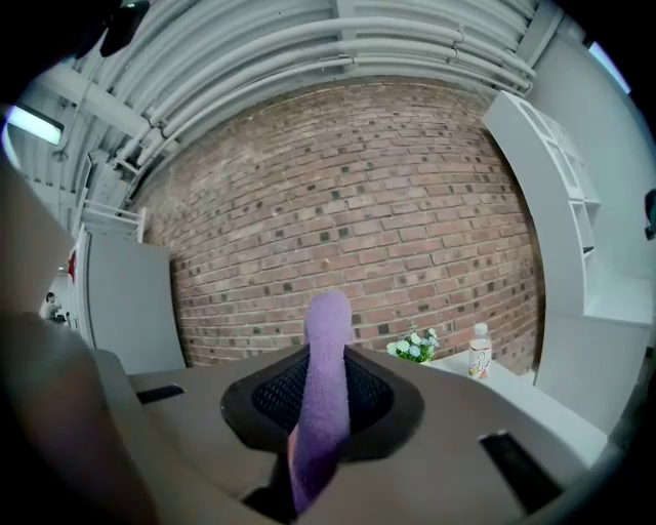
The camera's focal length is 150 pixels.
1. Depth-wise, point (x=450, y=238) or the cloth @ (x=326, y=348): which comes first?
cloth @ (x=326, y=348)
2. Please tell me the depth of point (x=384, y=158) as seen from the camera. Give it in cm.
62.2
3. Length of the straight line joining the cloth @ (x=326, y=348) and point (x=450, y=238) in cm?
72.6
